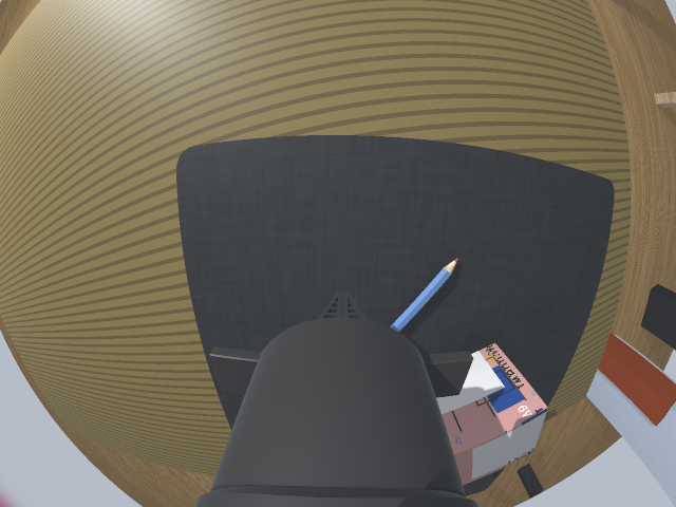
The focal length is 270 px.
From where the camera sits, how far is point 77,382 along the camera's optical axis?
0.260 m

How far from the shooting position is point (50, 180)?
17.3 cm

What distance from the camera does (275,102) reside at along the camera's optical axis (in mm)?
168

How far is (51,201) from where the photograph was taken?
0.589 feet

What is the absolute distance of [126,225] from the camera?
0.626 ft

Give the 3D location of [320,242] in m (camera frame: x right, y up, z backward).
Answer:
(-0.013, 0.008, -0.196)

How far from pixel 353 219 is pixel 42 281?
438 mm

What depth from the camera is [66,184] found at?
0.577ft

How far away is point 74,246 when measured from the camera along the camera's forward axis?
195mm

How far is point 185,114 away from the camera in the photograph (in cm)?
16.7

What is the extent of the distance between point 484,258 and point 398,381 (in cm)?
17.7

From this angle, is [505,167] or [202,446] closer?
[505,167]

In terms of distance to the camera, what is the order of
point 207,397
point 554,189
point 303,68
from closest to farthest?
1. point 303,68
2. point 554,189
3. point 207,397

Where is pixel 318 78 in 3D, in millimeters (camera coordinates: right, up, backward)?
(-14, 126, -163)

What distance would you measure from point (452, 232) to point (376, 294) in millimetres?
77

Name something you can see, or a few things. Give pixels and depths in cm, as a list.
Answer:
- box (491, 416): 15.2 cm
- pencil (424, 296): 19.9 cm

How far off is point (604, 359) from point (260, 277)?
6.773 feet

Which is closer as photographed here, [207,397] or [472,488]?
[207,397]
